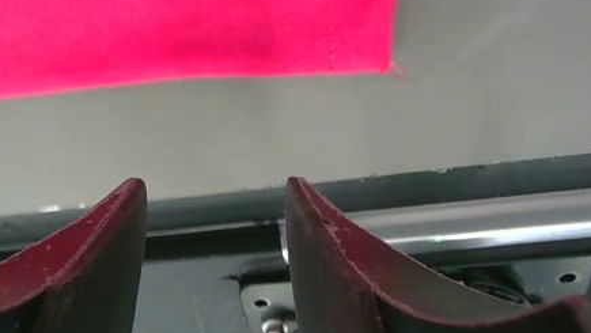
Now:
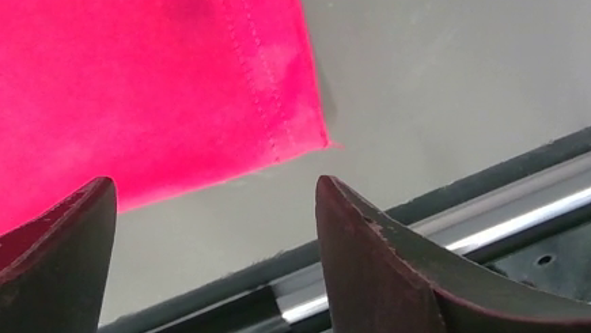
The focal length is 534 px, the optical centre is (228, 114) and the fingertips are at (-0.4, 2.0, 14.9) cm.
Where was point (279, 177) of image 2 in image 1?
[329, 89]
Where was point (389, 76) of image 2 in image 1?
[472, 17]
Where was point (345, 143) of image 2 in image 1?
[407, 74]
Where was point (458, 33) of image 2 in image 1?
out of view
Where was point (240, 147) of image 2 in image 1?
[298, 44]
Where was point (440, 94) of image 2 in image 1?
[519, 56]
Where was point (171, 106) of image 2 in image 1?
out of view
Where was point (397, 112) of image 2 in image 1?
[468, 60]
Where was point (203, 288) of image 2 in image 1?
[211, 200]
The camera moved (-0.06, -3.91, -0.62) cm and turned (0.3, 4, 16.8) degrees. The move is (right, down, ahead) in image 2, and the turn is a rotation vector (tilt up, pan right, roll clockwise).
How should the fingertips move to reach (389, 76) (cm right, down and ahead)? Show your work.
Same point in image 1: (472, 17)
Lens distortion: small
Corrected for the turn = (472, 17) rotated by (-0.3, -4, -16.8) degrees = (392, -37)
Disparity in y = -37 - 76 = -113 px
Pixels from centre = -37 - 114 = -151 px
Depth = (focal length * move down - pixels from centre * move ahead) / disparity = (534 * (-3.91) - (-151) * (-0.62)) / (-113) = (-2087.94 - 93.62) / (-113) = -2181.56 / (-113) = 19.3 cm
Right of the camera = (x - centre x) * depth / focal length = (389 - 228) * 19.3 / 534 = 5.8 cm
Down from the camera = (y - centre y) * depth / focal length = (76 - 114) * 19.3 / 534 = -1.4 cm
Offset = (right, down, depth) - fingertips = (5.8, -1.4, 19.3) - (-0.4, 2.0, 14.9) = (6.2, -3.4, 4.4) cm
Would the fingertips close on that exact spot? no
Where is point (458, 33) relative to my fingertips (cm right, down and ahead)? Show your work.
Same point in image 1: out of view, so can't triangulate
Depth ~ 18.7 cm
Right of the camera = (x - centre x) * depth / focal length = (458 - 228) * 18.7 / 534 = 8.1 cm
Down from the camera = (y - centre y) * depth / focal length = (33 - 114) * 18.7 / 534 = -2.8 cm
Offset = (right, down, depth) - fingertips = (8.1, -2.8, 18.7) - (-0.4, 2.0, 14.9) = (8.5, -4.8, 3.8) cm
Would the fingertips close on that exact spot? no
